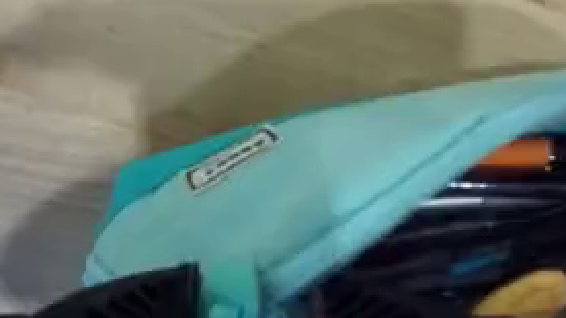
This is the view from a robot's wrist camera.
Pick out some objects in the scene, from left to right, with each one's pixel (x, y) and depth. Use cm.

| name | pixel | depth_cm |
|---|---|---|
| black pen | [462, 202] | 25.7 |
| orange marker | [526, 152] | 25.3 |

